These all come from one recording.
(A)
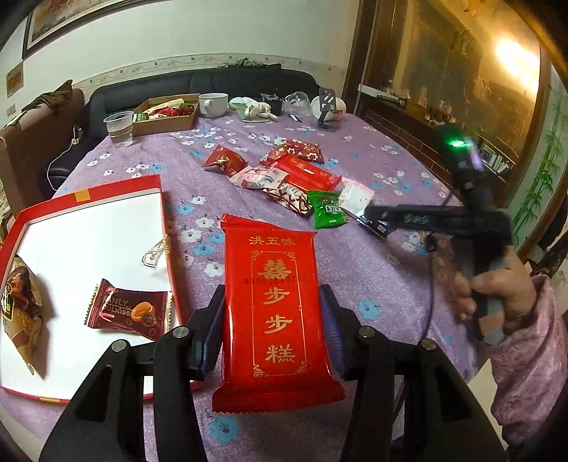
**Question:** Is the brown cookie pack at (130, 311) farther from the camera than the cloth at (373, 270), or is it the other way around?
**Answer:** the cloth

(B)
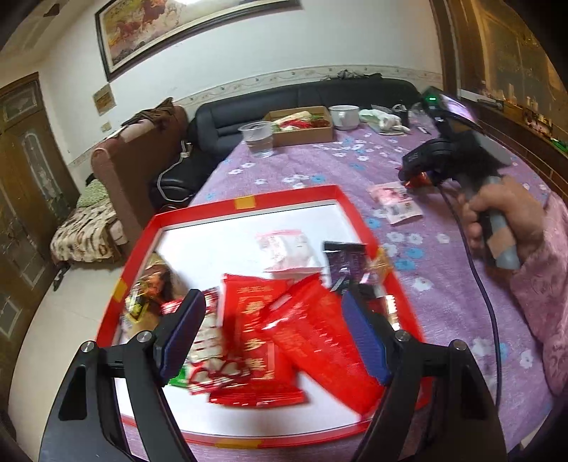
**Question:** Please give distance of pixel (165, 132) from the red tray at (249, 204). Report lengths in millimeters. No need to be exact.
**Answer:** roughly 1431 millimeters

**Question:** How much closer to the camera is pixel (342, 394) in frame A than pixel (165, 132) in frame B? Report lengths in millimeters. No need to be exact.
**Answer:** 1230 millimeters

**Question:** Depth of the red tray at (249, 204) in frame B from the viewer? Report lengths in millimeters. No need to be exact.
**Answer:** roughly 289 millimeters

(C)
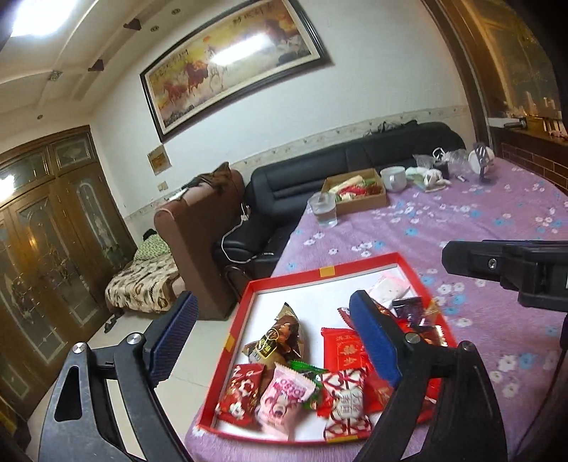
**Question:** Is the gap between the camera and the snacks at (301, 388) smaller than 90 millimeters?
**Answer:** nope

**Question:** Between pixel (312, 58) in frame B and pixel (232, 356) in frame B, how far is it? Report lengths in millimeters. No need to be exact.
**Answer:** roughly 1907 millimeters

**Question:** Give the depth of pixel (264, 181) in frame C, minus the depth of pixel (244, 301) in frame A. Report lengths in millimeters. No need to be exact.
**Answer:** 1678 millimeters

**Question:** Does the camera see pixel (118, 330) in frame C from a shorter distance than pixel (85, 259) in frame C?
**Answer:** yep

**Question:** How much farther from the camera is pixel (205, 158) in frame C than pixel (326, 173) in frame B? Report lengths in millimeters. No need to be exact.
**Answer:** 1725 millimeters

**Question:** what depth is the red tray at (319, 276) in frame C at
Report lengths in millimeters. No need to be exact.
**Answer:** roughly 353 millimeters

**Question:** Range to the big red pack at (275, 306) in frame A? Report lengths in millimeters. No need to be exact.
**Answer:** roughly 105 millimeters

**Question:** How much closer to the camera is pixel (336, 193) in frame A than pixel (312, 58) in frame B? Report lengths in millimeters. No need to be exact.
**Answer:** 999 millimeters

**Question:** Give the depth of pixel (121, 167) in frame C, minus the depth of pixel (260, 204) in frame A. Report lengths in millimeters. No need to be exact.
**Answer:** 2145 millimeters

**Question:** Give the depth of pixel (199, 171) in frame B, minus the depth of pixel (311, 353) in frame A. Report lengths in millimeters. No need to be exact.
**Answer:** 1253 millimeters

